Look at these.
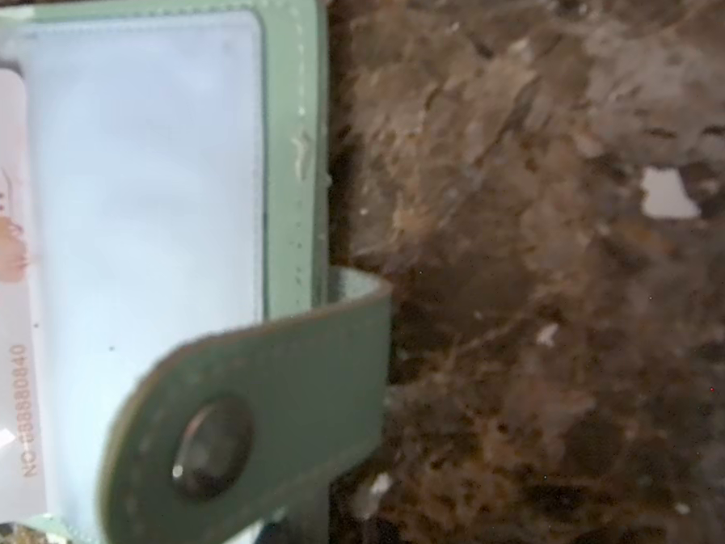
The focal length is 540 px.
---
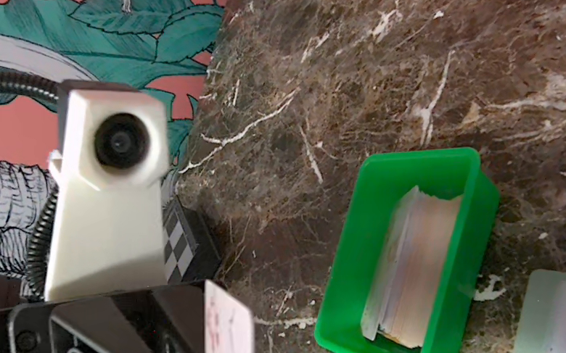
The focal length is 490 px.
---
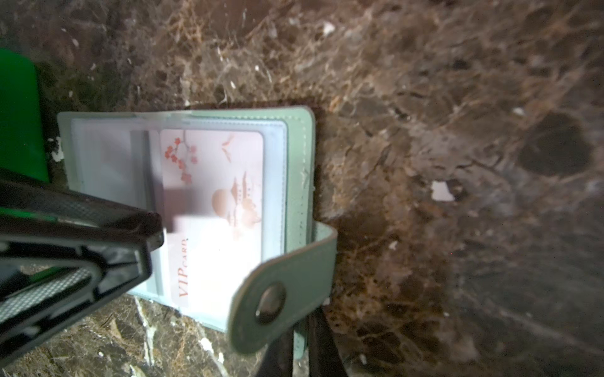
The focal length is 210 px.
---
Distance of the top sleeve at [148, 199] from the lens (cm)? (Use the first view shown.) roughly 9.2 cm
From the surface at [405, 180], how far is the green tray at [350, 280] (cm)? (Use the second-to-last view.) roughly 7.5 cm
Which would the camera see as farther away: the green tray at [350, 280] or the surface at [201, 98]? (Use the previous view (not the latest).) the surface at [201, 98]
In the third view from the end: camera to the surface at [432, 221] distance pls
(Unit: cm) roughly 8.6 cm
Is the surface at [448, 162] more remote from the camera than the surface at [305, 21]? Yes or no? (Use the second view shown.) no
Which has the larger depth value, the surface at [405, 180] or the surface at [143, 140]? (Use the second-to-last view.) the surface at [405, 180]
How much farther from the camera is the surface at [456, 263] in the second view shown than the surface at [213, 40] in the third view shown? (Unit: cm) 18.6 cm
